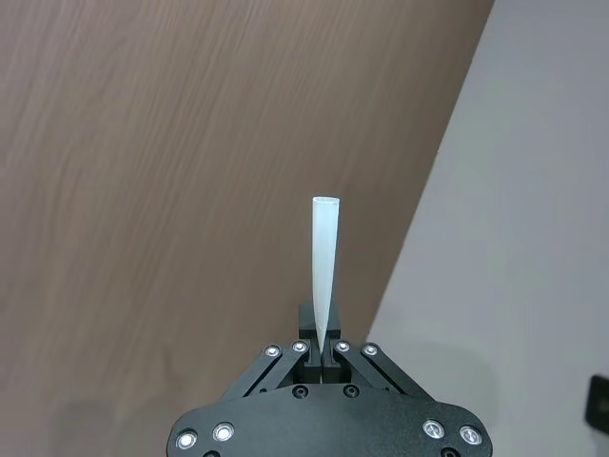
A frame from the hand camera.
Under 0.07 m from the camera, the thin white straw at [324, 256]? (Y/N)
N
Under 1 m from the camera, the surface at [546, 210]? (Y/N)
Y
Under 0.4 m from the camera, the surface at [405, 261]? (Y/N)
N
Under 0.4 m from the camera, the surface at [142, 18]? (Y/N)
Y
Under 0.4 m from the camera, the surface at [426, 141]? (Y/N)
N
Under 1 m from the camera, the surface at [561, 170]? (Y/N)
Y
